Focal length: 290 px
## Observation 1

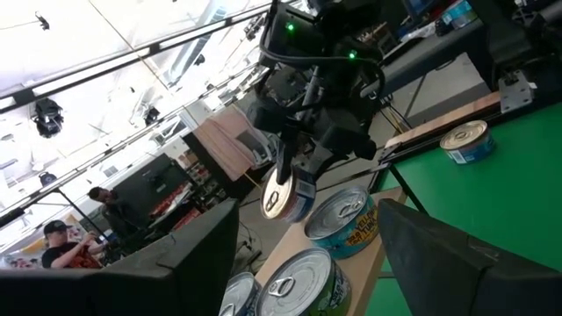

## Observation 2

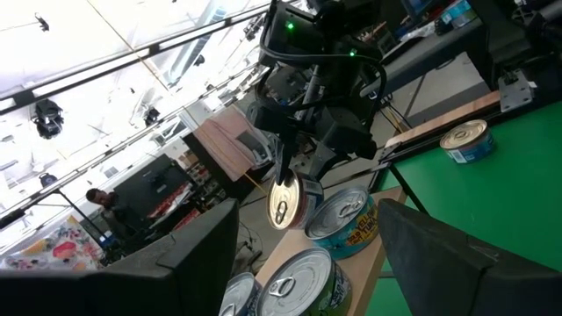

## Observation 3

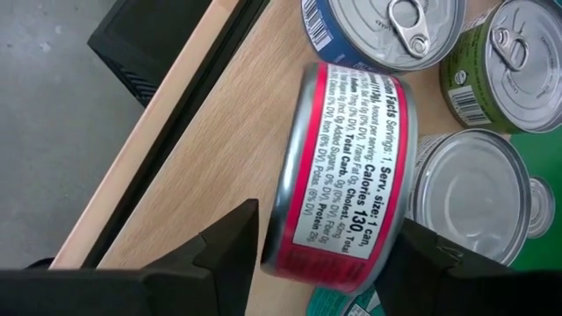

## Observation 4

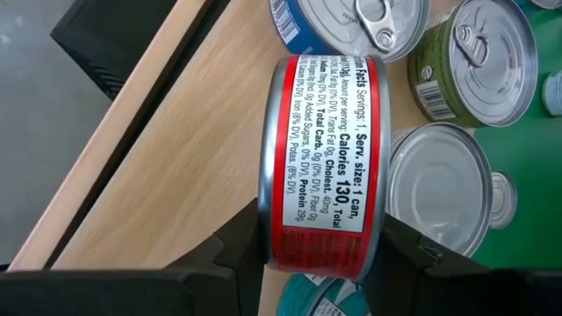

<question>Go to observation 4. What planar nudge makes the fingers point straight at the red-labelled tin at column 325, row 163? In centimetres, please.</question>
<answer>0.1 cm to the right, 3.0 cm up</answer>
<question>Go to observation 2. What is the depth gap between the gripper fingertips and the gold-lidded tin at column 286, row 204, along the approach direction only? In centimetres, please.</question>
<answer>23.4 cm</answer>
